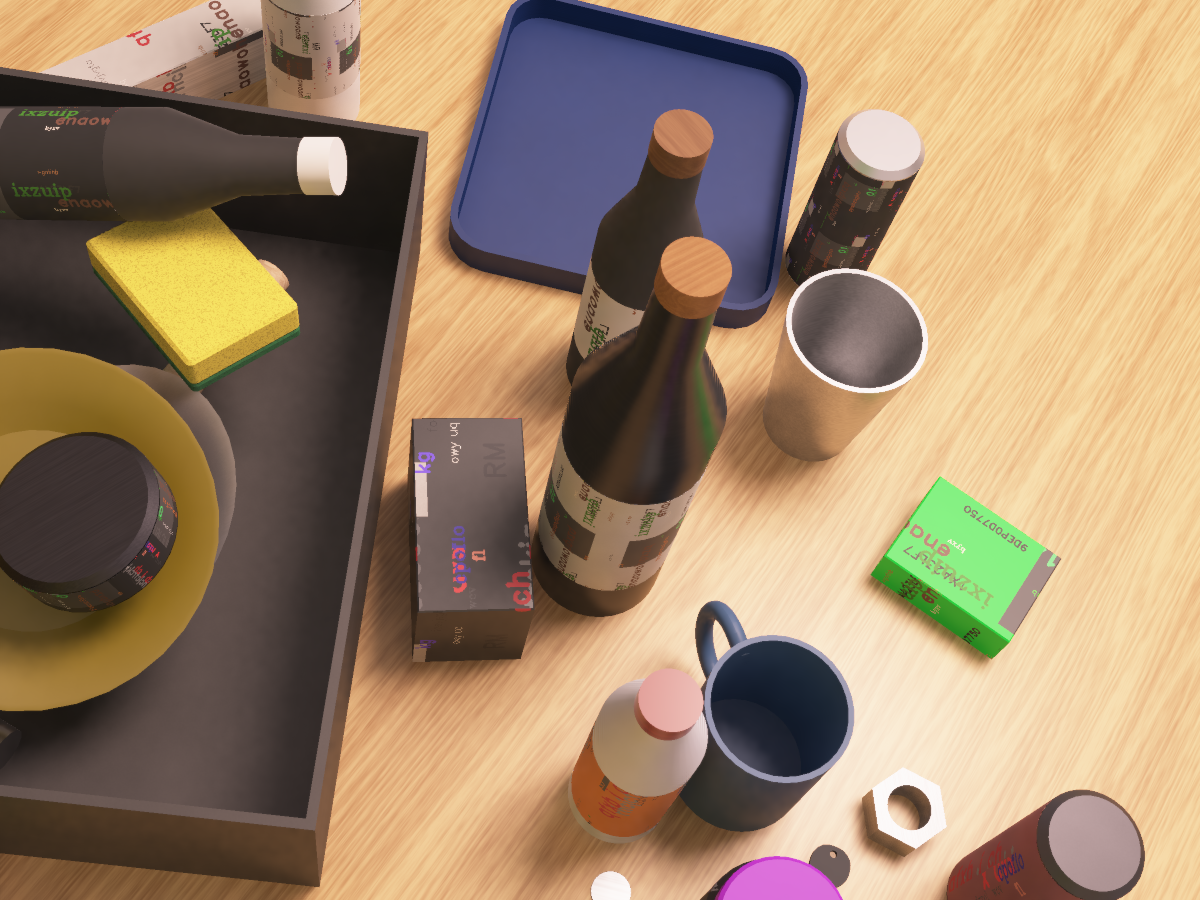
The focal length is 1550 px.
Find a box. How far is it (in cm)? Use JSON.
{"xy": [966, 568], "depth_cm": 90.4}
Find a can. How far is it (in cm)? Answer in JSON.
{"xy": [85, 522], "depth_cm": 74.2}
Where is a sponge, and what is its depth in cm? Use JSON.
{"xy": [195, 294], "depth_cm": 81.7}
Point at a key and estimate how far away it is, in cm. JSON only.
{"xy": [830, 864], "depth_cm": 83.9}
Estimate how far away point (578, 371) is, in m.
0.743
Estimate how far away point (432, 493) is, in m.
0.826
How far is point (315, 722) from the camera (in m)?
0.834
